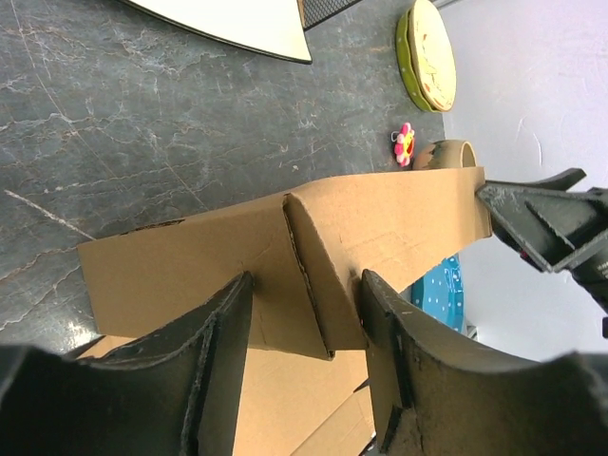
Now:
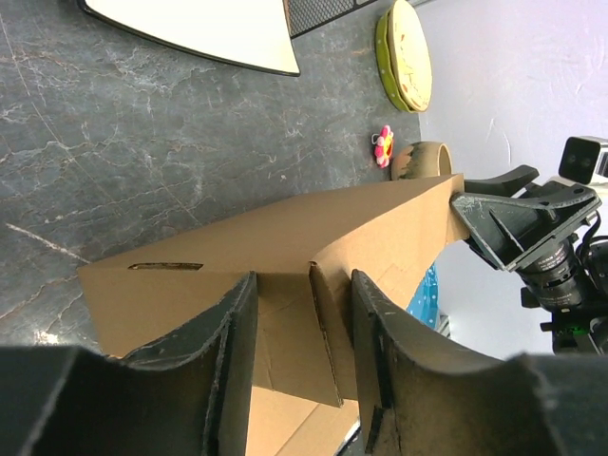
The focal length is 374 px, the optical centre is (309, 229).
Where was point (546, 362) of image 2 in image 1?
on the gripper
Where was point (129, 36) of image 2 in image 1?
[137, 18]
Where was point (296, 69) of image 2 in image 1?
[308, 57]
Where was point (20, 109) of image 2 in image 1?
[24, 80]
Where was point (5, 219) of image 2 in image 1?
[4, 186]
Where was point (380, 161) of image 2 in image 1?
[400, 159]
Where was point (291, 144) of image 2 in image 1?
[304, 136]
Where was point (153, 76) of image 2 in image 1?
[161, 58]
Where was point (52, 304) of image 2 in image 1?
[48, 274]
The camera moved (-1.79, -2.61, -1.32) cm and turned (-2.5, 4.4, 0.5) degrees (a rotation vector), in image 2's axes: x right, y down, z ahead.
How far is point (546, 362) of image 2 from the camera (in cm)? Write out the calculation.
Same point in image 1: it moves with the camera, so can't triangulate
Depth by eye ≈ 3.3 cm
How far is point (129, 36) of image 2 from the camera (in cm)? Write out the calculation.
Same point in image 1: (137, 18)
Lens distortion: small
Corrected for the turn = (137, 18) rotated by (2.5, -4.4, -0.5) degrees = (94, -12)
Parallax in y = -12 − 36 = -48 px
Pixels from centre = -12 − 229 = -241 px
Depth = (focal length × move down − pixels from centre × move ahead) / parallax = (374 × (-2.61) − (-241) × (-1.32)) / (-48) = (-976.14 − 318.12) / (-48) = -1294.26 / (-48) = 27.0 cm
